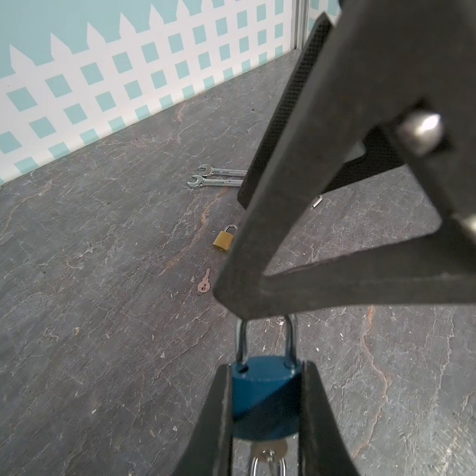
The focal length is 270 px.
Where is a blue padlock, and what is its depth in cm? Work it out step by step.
Pixel: (263, 375)
Opposite edges: (232, 379), (300, 377)
Size in pixels = √((300 − 232)² + (379 − 377)²) = 68 px
Actual size ≈ 2.3 cm
Distance = focal length × actual size ÷ size in pixels = 270 × 2.3 ÷ 68 = 9.1 cm
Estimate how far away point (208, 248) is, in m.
0.37
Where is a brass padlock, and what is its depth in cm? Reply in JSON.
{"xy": [219, 243], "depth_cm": 36.6}
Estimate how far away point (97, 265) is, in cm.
36.5
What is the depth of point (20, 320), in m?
0.33
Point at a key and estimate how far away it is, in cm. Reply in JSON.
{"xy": [203, 288], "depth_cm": 33.9}
